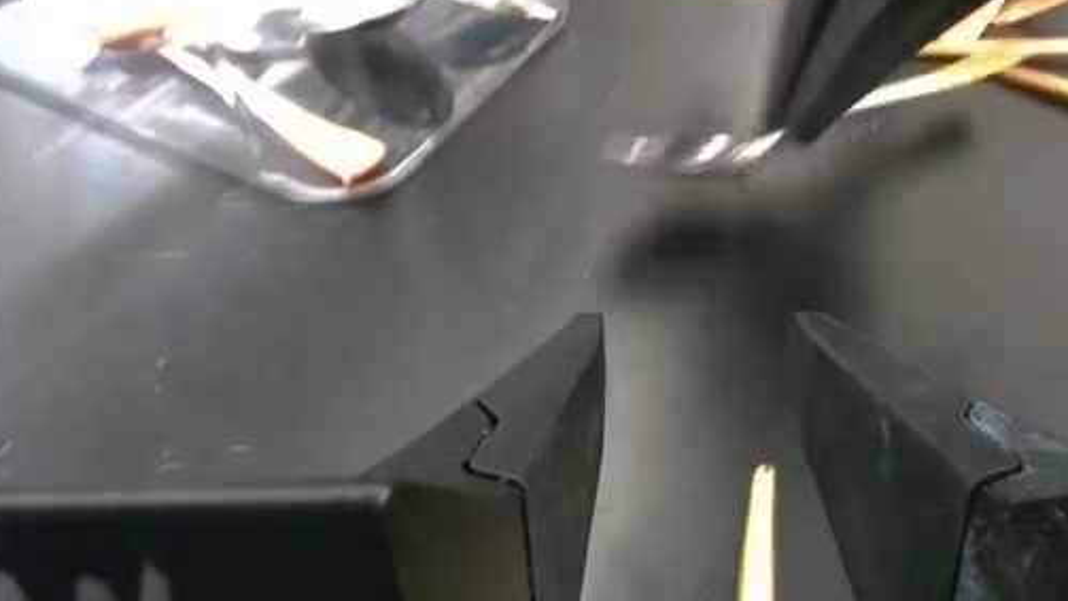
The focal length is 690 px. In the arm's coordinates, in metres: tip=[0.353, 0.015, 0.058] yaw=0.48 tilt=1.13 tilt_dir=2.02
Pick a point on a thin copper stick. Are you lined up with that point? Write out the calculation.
Thin copper stick: at (759, 531)
Where the gripper would land, going straight down: (665, 503)
Error right in the image ≈ 0.020 m
Error up in the image ≈ -0.006 m
Image right, in the arm's axes = (cos(yaw), sin(yaw)) = (cos(0.48), sin(0.48)) = (0.887, 0.462)
Image up, in the arm's axes = (-sin(yaw), cos(yaw)) = (-0.462, 0.887)
Move = error right * image right + error up * image up = 0.020 * (0.887, 0.462) + (-0.006) * (-0.462, 0.887) = (0.021, 0.004) m
Target = tip + move = (0.353, 0.015) + (0.021, 0.004) = (0.374, 0.019) m
Length of the move = sqrt(0.021^2 + 0.004^2) = 0.021 m
Lined up (within 0.02 m)? 0.021 >= 0.02, so no
